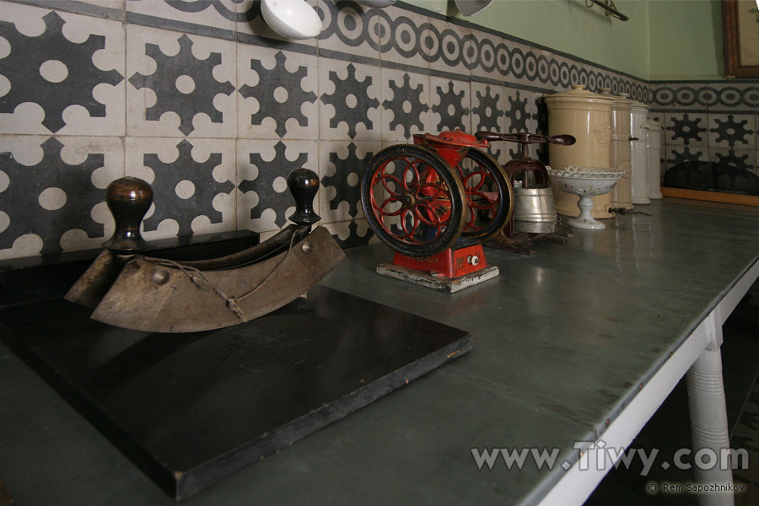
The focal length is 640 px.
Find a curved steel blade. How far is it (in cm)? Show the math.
Pixel: (215, 290)
Endpoints: (91, 315), (344, 255)
Apparent span = √((344 - 91)² + (315 - 255)²) = 260 px
Actual span ≈ 36.6 cm
Distance = focal length · actual span / apparent span = 640 · 36.6 / 260 = 90.1 cm
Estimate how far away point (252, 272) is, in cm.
95.0
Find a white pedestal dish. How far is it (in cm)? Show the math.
Pixel: (585, 189)
Endpoints: (583, 167), (591, 228)
Apparent span = √((591 - 583)² + (228 - 167)²) = 62 px
Actual span ≈ 17.7 cm
Distance = focal length · actual span / apparent span = 640 · 17.7 / 62 = 182.7 cm
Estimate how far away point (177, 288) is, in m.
0.86
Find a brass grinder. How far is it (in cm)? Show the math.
Pixel: (529, 191)
Endpoints: (527, 133), (530, 251)
Apparent span = √((530 - 527)² + (251 - 133)²) = 118 px
Actual span ≈ 28.6 cm
Distance = focal length · actual span / apparent span = 640 · 28.6 / 118 = 155.1 cm
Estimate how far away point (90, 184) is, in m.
1.12
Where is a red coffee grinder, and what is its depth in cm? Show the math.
Pixel: (437, 207)
Endpoints: (427, 135), (449, 290)
Apparent span = √((449 - 427)² + (290 - 135)²) = 157 px
Actual span ≈ 30.7 cm
Distance = focal length · actual span / apparent span = 640 · 30.7 / 157 = 125.1 cm
